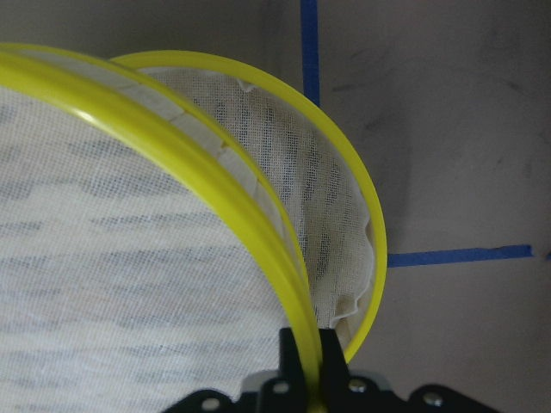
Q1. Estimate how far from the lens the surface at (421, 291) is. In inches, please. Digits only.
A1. 11.4

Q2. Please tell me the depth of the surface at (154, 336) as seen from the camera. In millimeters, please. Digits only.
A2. 181

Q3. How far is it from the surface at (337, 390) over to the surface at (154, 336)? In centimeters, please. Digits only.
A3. 10.0

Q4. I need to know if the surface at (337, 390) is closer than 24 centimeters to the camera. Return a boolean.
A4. true

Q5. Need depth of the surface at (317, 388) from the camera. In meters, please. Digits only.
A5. 0.129

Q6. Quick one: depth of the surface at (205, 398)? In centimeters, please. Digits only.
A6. 10.5

